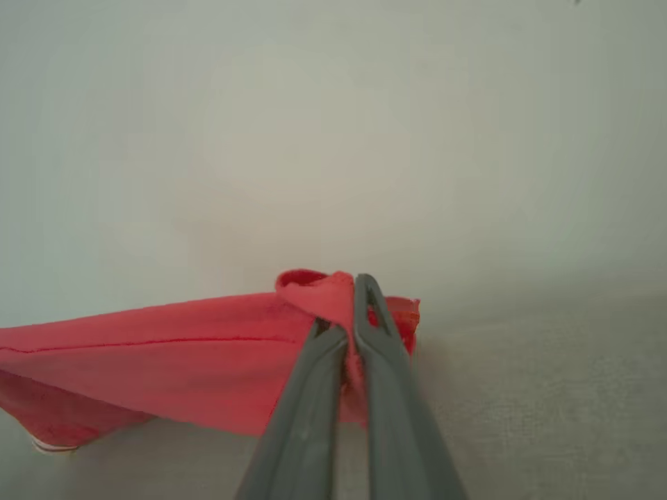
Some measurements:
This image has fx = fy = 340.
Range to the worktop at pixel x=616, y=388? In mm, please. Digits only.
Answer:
219
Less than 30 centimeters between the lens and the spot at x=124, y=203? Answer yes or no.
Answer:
no
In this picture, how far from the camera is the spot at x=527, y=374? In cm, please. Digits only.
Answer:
25.4
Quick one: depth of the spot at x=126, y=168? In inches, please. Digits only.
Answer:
15.8
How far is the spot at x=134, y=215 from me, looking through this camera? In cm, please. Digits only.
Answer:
43.4
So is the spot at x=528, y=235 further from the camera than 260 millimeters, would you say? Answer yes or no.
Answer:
yes
